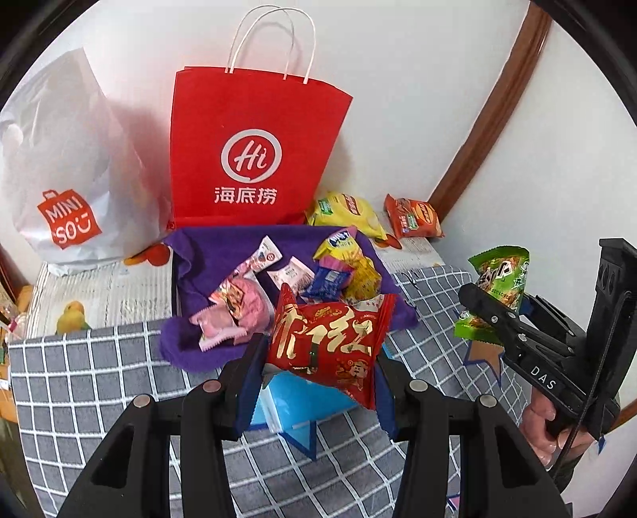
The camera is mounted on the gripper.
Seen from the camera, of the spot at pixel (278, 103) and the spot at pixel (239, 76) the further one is the spot at pixel (278, 103).
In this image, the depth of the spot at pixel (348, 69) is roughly 311 mm.
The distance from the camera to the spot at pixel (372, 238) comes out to 537 mm.
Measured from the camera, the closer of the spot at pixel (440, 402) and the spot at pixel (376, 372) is the spot at pixel (440, 402).
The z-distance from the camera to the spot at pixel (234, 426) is 60 mm.
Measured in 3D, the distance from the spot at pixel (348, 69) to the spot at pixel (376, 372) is 458 mm.
